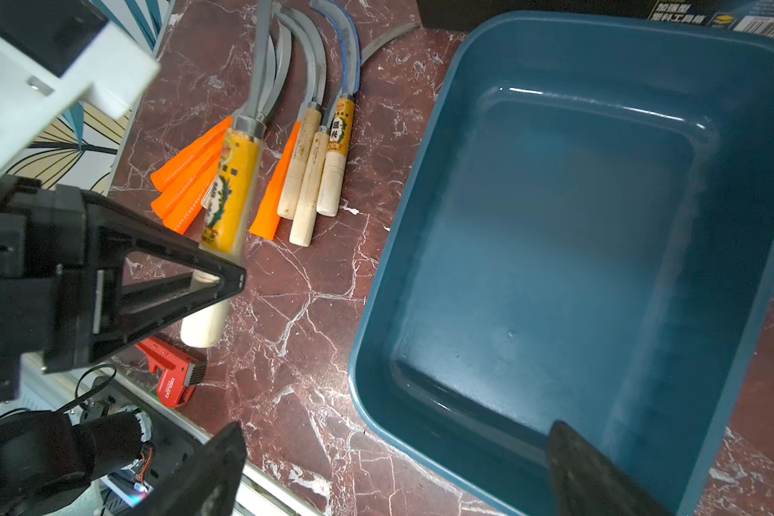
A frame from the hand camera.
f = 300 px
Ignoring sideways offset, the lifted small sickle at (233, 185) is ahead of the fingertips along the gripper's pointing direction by 11.5 cm.
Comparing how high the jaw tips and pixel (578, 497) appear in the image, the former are higher.
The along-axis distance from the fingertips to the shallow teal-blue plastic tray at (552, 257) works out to 20.0 cm.
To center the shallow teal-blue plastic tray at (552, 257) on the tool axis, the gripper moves 15.0 cm right and 3.5 cm down.
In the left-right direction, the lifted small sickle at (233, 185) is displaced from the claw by 9.5 cm left.
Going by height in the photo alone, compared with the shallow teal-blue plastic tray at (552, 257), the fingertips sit lower.
